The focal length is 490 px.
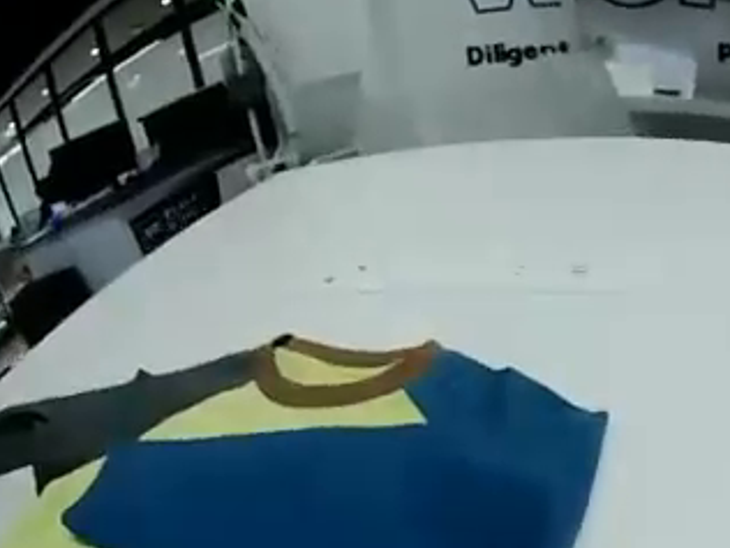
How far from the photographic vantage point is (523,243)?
1.463 ft

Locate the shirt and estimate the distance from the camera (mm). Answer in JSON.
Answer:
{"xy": [451, 521], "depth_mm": 188}

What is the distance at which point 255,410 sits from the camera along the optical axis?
12.01 inches

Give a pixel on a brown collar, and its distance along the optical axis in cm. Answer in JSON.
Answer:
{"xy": [347, 359], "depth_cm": 32.9}

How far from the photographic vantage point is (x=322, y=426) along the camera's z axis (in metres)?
0.274

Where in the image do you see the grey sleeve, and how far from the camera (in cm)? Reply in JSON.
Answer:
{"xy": [58, 433], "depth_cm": 34.6}

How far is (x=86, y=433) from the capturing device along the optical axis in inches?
13.25

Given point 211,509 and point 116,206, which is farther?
point 116,206

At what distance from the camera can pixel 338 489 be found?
0.735 feet

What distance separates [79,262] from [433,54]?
2.080 meters

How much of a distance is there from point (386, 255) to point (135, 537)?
0.350m

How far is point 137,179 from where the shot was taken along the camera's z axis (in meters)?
2.693

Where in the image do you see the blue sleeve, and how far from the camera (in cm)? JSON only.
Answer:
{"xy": [359, 509], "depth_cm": 20.9}

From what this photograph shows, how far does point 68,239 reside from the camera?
2174mm

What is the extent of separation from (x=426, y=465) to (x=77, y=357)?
1.544 feet

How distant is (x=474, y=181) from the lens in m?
0.678

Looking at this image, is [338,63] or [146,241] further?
[338,63]

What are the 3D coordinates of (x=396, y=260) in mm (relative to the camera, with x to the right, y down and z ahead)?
(30, -14, 475)

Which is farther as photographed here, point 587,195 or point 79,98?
point 79,98

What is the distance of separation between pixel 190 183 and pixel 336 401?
88.93 inches

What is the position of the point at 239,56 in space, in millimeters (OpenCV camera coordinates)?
(-688, -1182, 2376)
